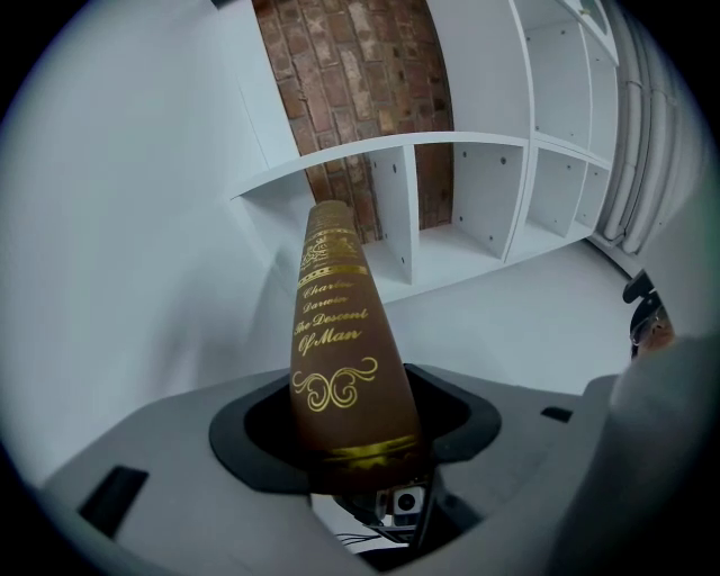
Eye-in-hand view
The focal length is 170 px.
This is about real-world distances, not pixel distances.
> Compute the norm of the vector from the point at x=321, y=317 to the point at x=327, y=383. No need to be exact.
3 cm
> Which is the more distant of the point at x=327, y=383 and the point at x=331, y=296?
The point at x=331, y=296
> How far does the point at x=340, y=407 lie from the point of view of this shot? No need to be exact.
6 cm
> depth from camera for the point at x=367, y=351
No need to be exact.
8 cm
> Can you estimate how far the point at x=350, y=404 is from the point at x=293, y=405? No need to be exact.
3 cm
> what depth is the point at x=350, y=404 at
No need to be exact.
6 cm
